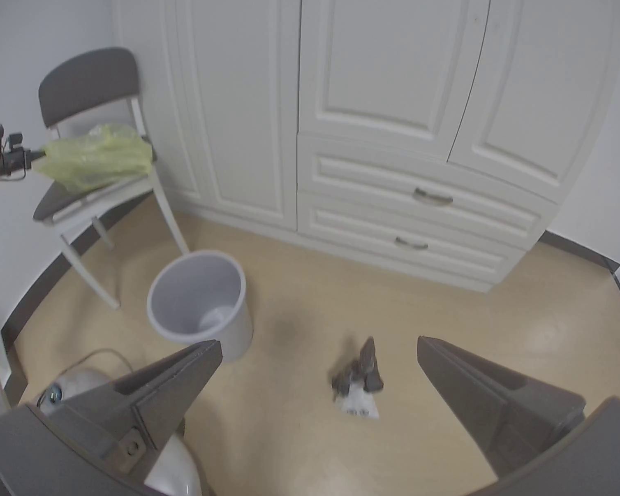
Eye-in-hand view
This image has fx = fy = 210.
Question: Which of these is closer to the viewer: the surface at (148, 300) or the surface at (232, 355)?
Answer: surface at (148, 300)

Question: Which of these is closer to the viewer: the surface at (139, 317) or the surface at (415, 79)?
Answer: surface at (415, 79)

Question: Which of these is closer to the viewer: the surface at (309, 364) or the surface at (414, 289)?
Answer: surface at (309, 364)

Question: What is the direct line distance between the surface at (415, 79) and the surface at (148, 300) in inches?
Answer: 29.8

